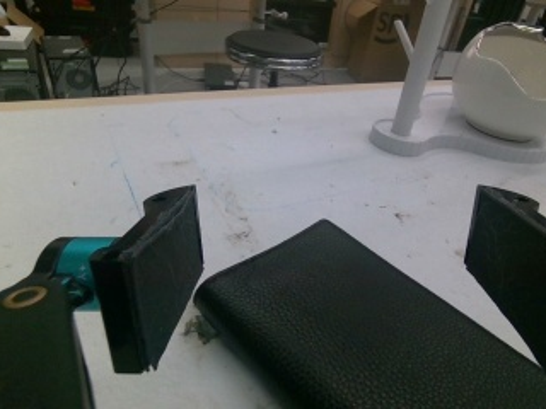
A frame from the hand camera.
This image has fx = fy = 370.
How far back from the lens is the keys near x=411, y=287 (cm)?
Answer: I'd need a view that shows the keys, and this one doesn't.
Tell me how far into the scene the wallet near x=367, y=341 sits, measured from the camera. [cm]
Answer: 16.0 centimetres
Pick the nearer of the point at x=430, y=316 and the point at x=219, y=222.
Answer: the point at x=430, y=316
